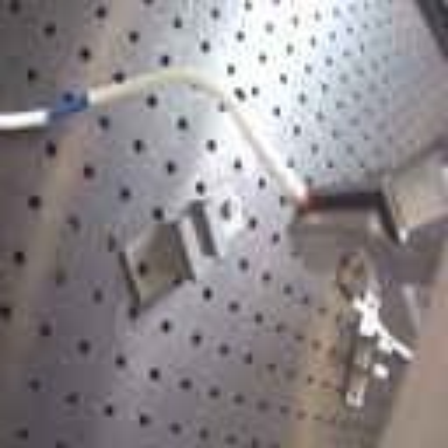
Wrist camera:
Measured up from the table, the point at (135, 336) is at 0.0cm.
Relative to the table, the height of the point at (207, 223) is 2.5cm.
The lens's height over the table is 21.2cm.
